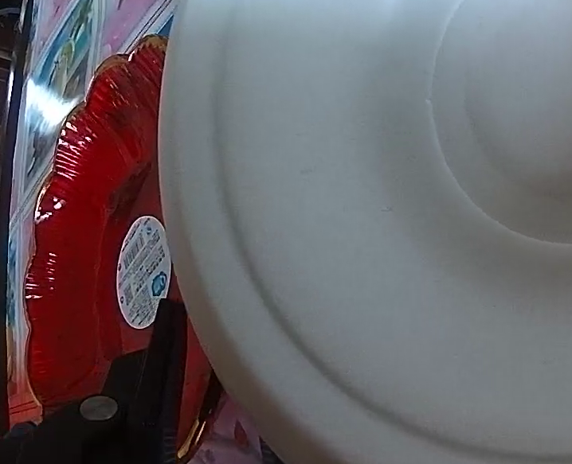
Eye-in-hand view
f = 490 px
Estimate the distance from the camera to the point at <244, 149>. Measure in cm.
8.0

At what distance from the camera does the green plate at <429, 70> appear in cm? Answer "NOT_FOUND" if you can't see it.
NOT_FOUND

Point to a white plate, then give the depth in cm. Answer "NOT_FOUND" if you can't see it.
<522, 149>, 7.0 cm

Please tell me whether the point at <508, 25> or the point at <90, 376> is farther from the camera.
point at <90, 376>

